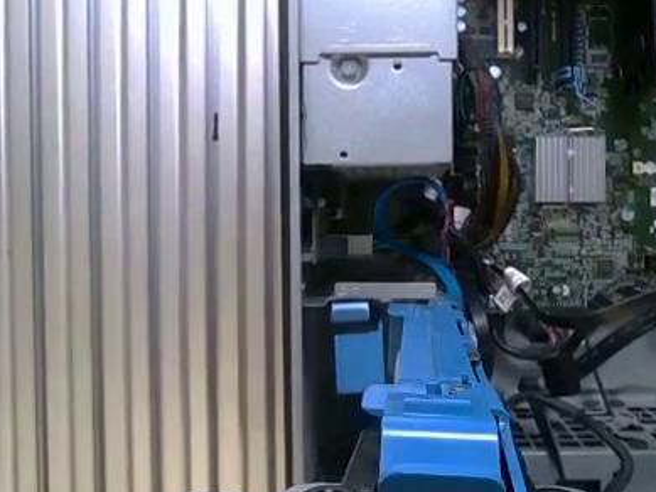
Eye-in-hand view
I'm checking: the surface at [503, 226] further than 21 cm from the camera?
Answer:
yes
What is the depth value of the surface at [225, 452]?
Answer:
45.5 cm
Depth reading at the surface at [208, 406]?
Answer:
45.4 cm
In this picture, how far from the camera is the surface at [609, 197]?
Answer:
40.8 cm
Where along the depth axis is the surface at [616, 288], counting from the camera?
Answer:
41.0 cm
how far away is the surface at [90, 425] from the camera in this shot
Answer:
45.9 cm
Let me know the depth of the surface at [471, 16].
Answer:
40.7 cm
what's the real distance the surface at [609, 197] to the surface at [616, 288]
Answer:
5.8 cm
